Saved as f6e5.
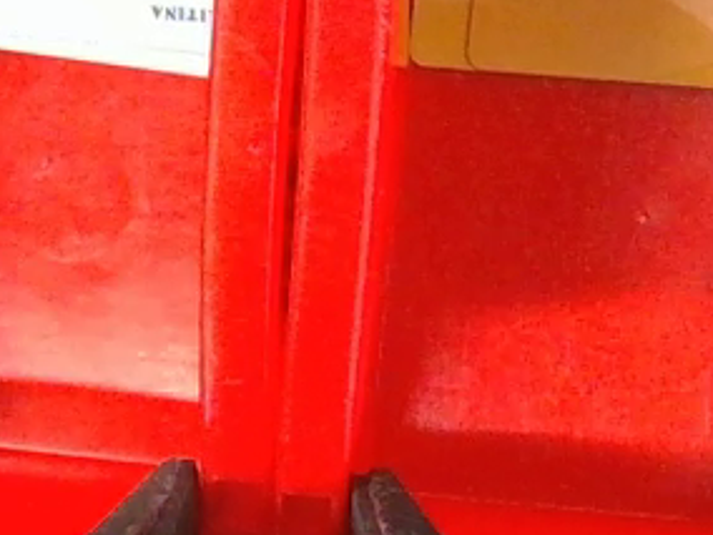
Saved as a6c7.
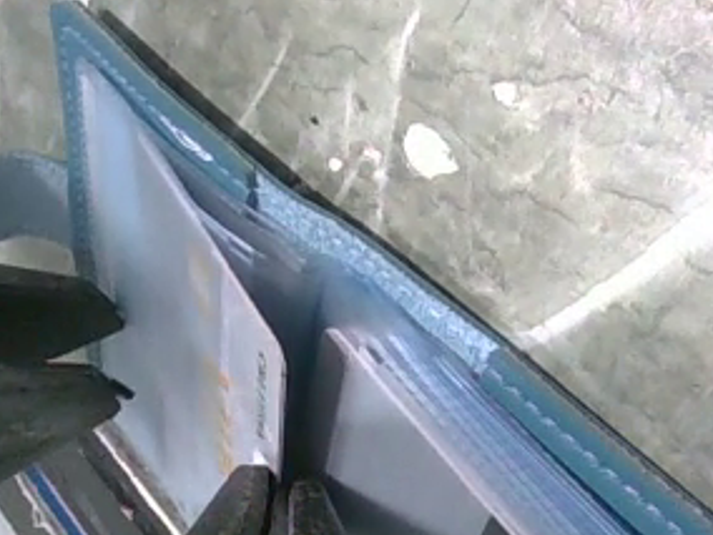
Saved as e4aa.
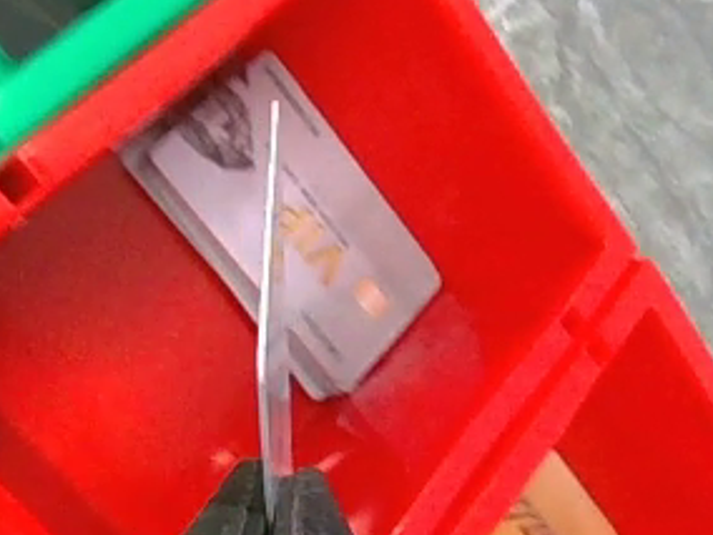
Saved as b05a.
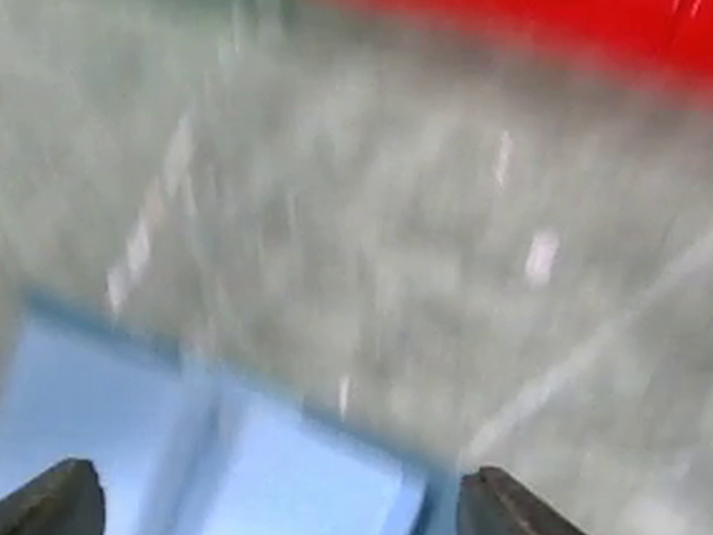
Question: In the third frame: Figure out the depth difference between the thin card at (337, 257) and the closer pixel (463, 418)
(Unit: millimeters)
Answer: Roughly 59 millimetres.

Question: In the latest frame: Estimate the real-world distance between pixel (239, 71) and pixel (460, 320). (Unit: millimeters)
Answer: Roughly 104 millimetres.

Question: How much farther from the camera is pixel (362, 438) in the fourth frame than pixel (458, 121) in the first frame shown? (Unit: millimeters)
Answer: 88 millimetres.

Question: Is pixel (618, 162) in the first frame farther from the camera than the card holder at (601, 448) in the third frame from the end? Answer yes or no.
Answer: Yes.

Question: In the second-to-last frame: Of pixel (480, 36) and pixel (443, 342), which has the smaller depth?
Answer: Pixel (480, 36).

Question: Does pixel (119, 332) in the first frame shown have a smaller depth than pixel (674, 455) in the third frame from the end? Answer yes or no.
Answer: No.

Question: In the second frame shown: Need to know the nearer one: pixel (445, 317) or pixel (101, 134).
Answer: Pixel (445, 317).

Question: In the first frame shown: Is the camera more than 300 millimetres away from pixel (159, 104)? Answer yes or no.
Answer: No.

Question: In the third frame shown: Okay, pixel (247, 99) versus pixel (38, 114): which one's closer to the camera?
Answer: Pixel (38, 114).

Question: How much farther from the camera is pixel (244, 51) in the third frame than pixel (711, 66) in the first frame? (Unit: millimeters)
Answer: 103 millimetres.

